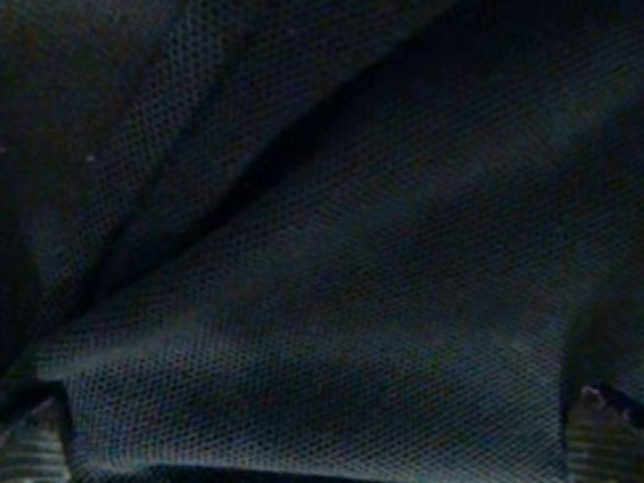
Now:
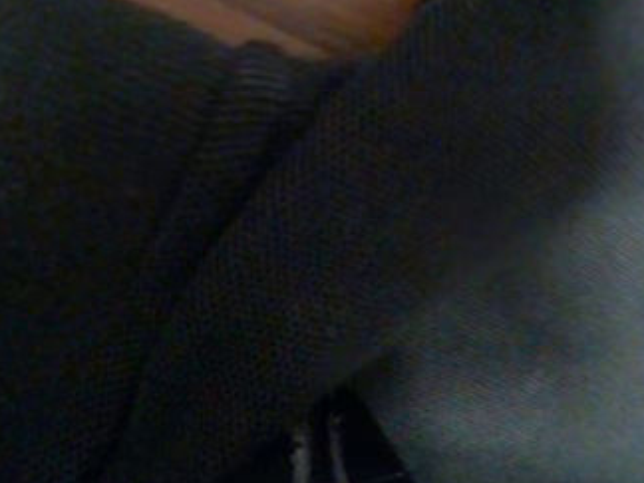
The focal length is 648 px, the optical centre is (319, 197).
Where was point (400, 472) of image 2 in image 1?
on the gripper
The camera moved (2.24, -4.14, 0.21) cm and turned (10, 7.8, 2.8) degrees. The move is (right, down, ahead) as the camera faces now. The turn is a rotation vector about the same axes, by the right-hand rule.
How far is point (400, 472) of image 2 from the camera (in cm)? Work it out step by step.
Match in image 1: it moves with the camera, so can't triangulate
Depth by eye ≈ 6.7 cm
